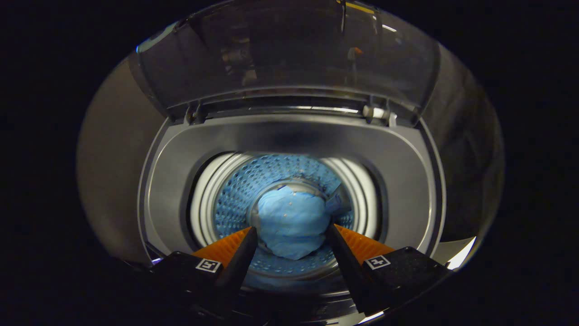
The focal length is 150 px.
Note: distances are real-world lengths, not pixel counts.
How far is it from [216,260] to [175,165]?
170 mm

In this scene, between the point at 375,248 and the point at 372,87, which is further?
the point at 372,87

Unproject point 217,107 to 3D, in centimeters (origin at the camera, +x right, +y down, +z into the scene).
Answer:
(-9.5, -9.1, 15.6)

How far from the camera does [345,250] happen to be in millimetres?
94

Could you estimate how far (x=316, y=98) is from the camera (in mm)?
140

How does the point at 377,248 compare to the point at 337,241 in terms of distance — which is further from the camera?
the point at 337,241

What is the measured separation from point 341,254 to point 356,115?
16.0cm

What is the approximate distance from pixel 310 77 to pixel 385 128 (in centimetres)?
10.0

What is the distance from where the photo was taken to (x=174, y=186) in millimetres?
167

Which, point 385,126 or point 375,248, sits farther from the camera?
point 385,126

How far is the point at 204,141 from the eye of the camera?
17.5 centimetres

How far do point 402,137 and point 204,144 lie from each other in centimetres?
25.2

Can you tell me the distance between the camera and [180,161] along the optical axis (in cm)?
17.3

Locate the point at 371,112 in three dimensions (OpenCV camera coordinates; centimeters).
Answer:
(8.5, -7.1, 13.4)

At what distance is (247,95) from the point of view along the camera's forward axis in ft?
0.464

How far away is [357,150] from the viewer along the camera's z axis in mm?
164

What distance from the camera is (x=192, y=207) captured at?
0.605ft
